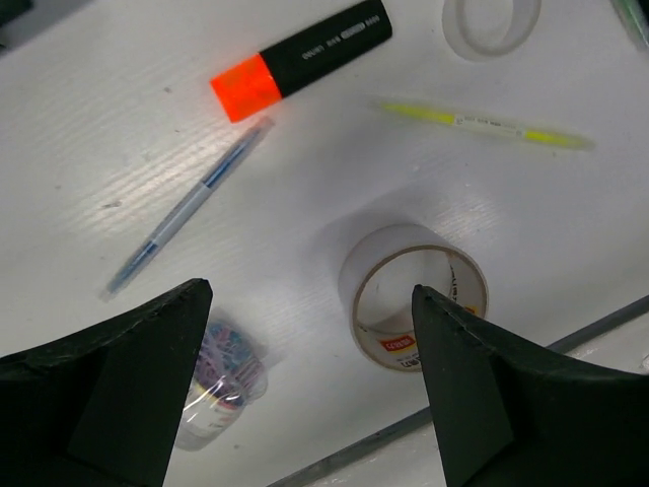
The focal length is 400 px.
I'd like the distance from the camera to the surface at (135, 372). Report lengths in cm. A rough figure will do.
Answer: The surface at (135, 372) lies at roughly 10 centimetres from the camera.
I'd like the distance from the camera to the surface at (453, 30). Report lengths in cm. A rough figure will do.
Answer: The surface at (453, 30) lies at roughly 23 centimetres from the camera.
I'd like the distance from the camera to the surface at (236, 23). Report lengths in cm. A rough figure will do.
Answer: The surface at (236, 23) lies at roughly 22 centimetres from the camera.
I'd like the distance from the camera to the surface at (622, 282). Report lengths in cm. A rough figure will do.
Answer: The surface at (622, 282) lies at roughly 30 centimetres from the camera.
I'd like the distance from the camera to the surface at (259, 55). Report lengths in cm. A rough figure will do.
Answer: The surface at (259, 55) lies at roughly 22 centimetres from the camera.
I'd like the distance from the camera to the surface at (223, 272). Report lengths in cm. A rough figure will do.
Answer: The surface at (223, 272) lies at roughly 26 centimetres from the camera.
